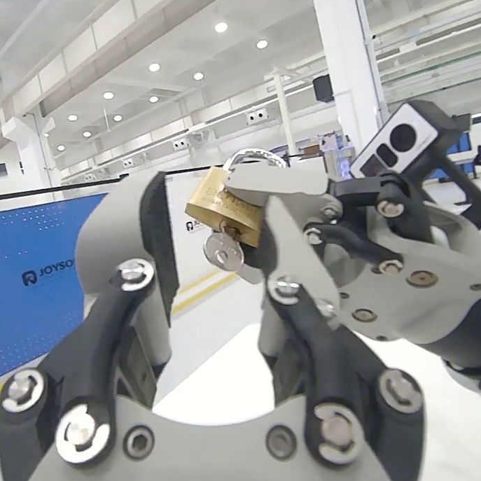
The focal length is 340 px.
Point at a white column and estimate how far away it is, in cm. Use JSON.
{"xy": [337, 8], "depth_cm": 596.1}
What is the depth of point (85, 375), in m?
0.067
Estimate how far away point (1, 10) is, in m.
6.832
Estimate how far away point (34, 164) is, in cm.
907.2
